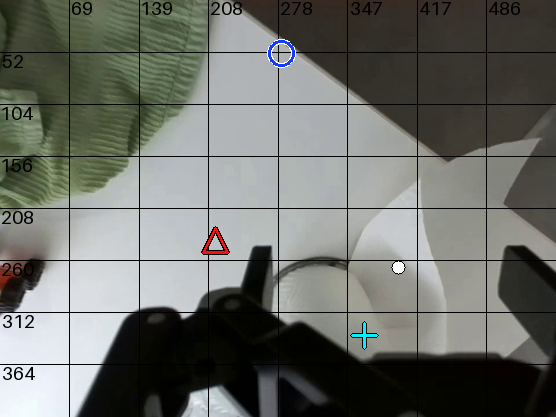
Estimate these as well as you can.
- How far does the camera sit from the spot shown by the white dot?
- 17.1 in
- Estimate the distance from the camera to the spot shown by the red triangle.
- 15.9 in
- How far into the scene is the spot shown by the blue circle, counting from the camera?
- 12.9 in
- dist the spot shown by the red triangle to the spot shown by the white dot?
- 7.5 in
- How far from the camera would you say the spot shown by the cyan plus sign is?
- 13.8 in
